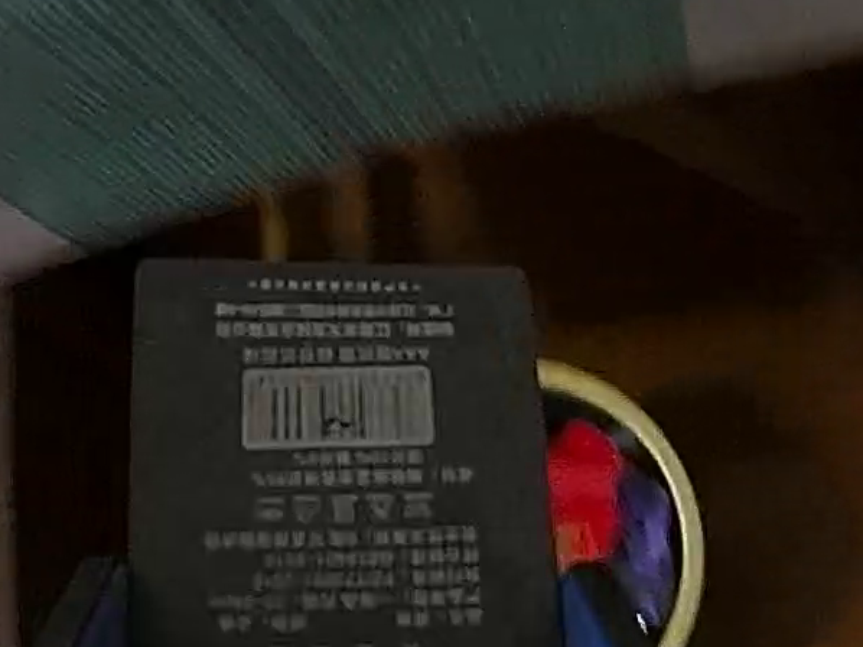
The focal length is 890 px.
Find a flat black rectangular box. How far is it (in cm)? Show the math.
Location: (342, 510)
Edge pixels: (129, 511), (547, 511)
Size in pixels = 547 - 129 = 418 px
Real size: about 5.9 cm
Depth = focal length * real size / size in pixels = 890 * 5.9 / 418 = 12.6 cm
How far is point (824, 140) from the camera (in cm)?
69.3
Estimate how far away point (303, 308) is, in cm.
13.1
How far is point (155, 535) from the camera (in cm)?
11.9
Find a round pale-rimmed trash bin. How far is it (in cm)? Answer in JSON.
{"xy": [681, 510], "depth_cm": 46.9}
